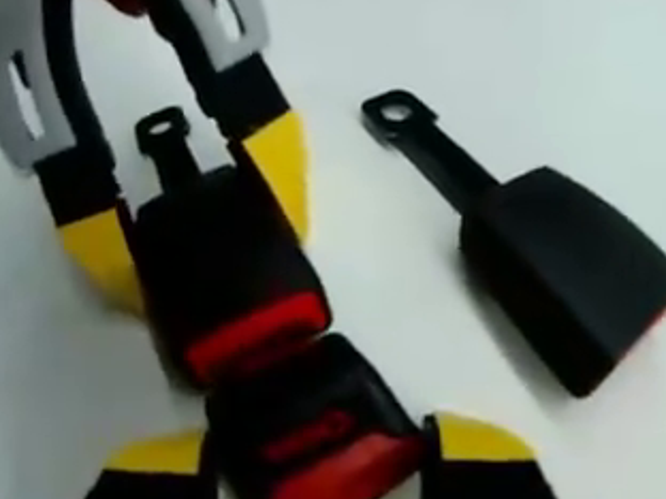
the point at column 492, row 171 camera range ... 18.3 centimetres
the point at column 581, row 171 / the point at column 112, row 175 distance ... 18.9 centimetres
the point at column 492, row 171 to the point at column 349, row 154 dist ... 6.3 centimetres
more remote of the point at column 112, row 175 and the point at column 489, row 199 ... the point at column 489, row 199
the point at column 447, row 188 camera range ... 17.5 centimetres
dist the point at column 287, row 86 to the point at column 489, row 199 ... 13.3 centimetres
the point at column 581, row 171 range from camera ... 18.0 centimetres
